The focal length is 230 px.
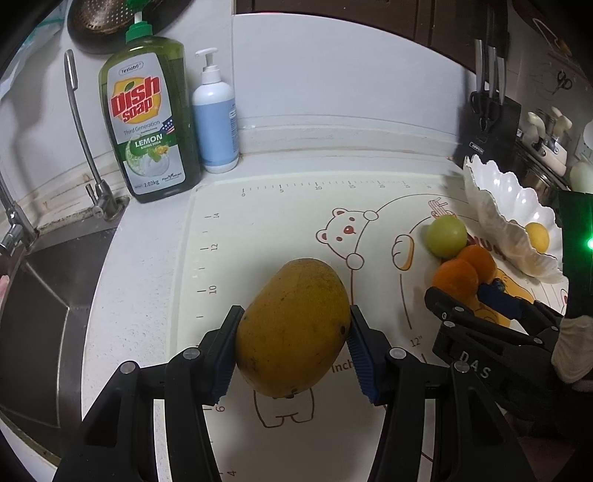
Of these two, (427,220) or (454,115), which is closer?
(427,220)

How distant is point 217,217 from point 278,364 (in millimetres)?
205

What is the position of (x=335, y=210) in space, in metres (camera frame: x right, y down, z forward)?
(0.050, -0.049, 0.264)

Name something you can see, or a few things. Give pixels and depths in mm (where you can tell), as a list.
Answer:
- white scalloped bowl (497,200)
- printed mat (259,230): 237 mm
- yellow mango (293,326): 88 mm

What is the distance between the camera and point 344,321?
98mm

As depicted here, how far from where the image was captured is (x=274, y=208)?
0.861ft

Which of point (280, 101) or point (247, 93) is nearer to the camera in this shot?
point (247, 93)

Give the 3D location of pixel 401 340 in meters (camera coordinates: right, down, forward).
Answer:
(0.088, 0.072, 0.161)

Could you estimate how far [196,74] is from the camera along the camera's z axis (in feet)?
0.746

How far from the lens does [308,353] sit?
0.084 m

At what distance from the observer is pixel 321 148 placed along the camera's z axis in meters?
0.378

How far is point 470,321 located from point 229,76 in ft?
1.326

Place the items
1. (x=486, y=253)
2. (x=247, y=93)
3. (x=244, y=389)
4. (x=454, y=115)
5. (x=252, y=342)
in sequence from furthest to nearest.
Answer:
1. (x=454, y=115)
2. (x=247, y=93)
3. (x=486, y=253)
4. (x=244, y=389)
5. (x=252, y=342)

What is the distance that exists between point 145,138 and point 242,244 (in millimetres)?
177

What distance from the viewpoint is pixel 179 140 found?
0.231 meters

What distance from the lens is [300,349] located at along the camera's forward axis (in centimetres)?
8.3

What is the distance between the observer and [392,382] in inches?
2.51

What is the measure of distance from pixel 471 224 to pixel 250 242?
31.8 cm
